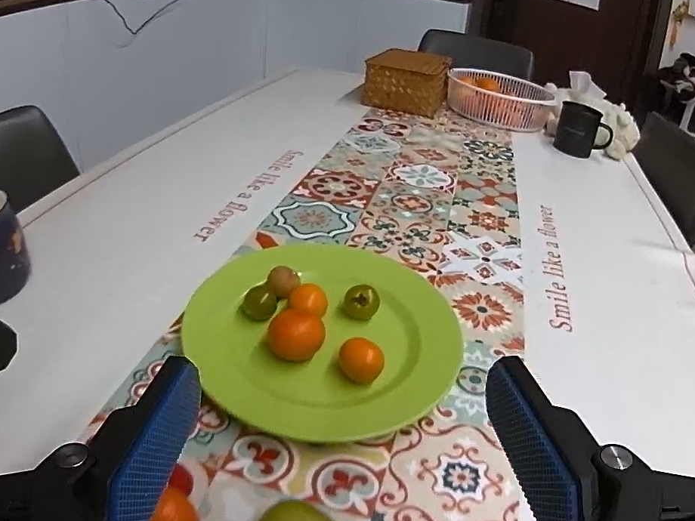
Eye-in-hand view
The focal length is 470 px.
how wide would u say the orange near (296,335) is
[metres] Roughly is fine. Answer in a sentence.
The span of the orange near (296,335) from edge to edge is 0.04 metres.
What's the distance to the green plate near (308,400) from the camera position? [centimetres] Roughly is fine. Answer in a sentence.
The distance between the lens and the green plate near (308,400) is 31 centimetres.
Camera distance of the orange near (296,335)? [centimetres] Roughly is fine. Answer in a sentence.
The orange near (296,335) appears at a camera distance of 32 centimetres.
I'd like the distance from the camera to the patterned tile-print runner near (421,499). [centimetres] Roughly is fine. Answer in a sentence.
In camera coordinates, the patterned tile-print runner near (421,499) has a depth of 25 centimetres.
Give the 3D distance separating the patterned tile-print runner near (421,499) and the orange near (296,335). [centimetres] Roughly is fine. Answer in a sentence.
Taking depth into account, the patterned tile-print runner near (421,499) and the orange near (296,335) are 14 centimetres apart.
